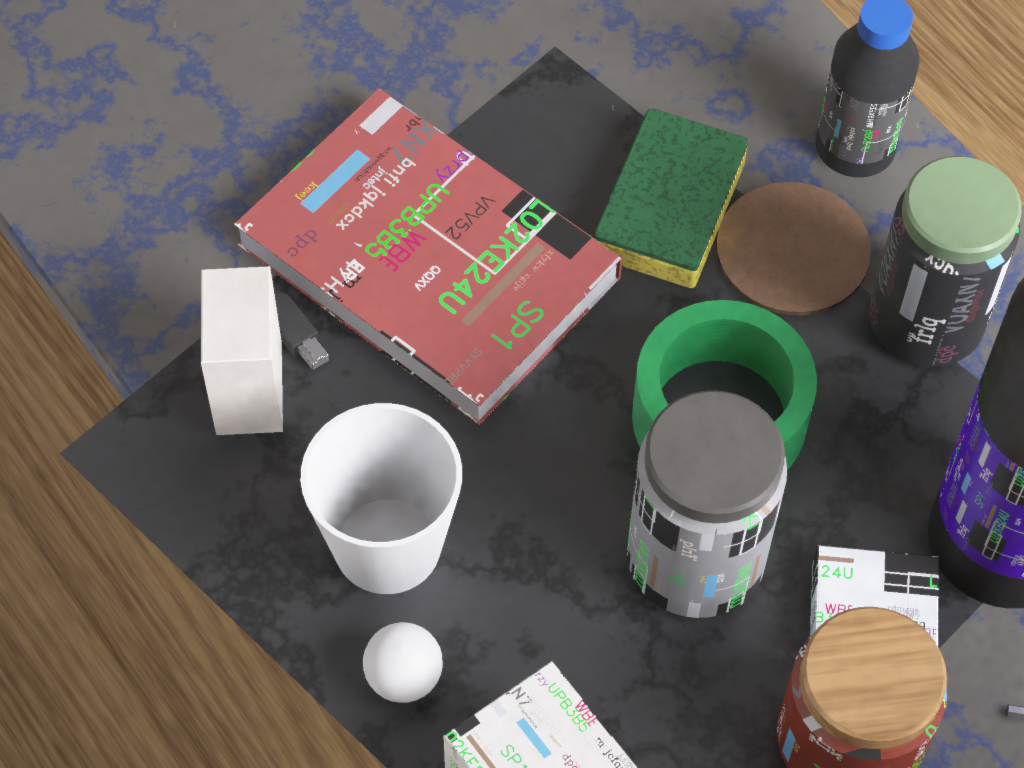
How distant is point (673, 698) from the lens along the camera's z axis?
4.192ft

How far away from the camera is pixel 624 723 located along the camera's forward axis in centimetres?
127.0

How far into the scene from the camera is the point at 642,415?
1322 mm

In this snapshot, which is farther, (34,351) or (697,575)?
(34,351)

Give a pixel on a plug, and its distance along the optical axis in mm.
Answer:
[299,332], 1375 mm

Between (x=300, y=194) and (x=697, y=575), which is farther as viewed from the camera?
(x=300, y=194)

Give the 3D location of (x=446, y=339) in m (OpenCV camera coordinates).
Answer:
(-0.038, -0.026, 1.359)

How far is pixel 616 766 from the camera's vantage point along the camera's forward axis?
1178 millimetres

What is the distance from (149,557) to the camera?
2.292 m

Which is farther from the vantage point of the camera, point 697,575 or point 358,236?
point 358,236

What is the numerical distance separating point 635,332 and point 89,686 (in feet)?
3.319

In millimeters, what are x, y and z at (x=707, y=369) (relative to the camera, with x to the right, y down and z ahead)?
(115, -9, 1378)

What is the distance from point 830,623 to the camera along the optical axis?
1.196m

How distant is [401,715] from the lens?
1.271 m

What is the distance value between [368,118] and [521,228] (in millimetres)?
123

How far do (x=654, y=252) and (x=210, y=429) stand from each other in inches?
11.03

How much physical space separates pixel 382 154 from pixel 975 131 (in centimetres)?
127.5

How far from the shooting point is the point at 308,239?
1392 millimetres

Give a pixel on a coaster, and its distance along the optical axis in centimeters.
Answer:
[793, 248], 141.5 centimeters
